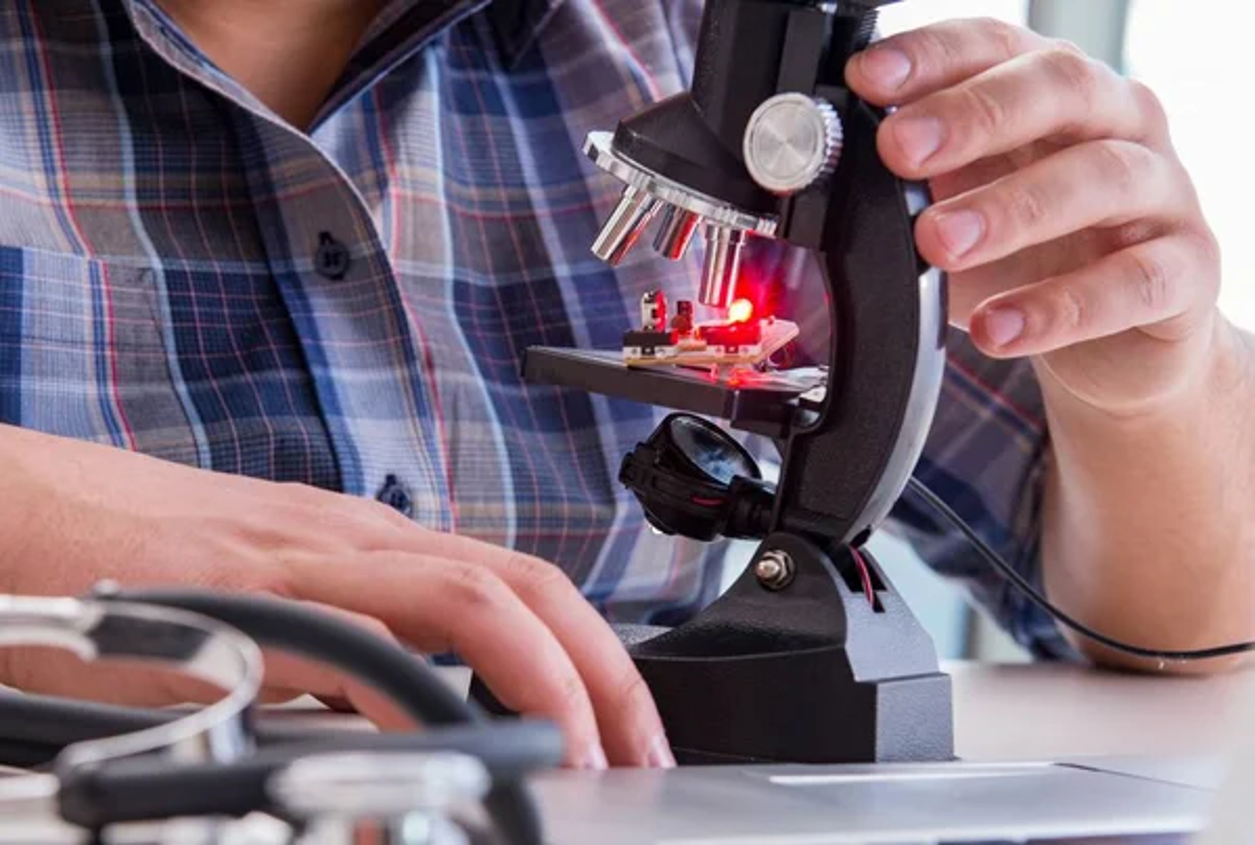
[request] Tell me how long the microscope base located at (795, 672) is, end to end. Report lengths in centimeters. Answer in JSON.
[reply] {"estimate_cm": 12.1}
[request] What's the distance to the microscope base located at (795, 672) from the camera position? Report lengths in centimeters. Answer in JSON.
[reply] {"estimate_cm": 71.7}
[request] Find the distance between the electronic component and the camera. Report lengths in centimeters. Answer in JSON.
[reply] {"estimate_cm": 76.5}
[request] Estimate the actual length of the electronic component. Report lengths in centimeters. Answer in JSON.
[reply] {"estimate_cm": 4.6}
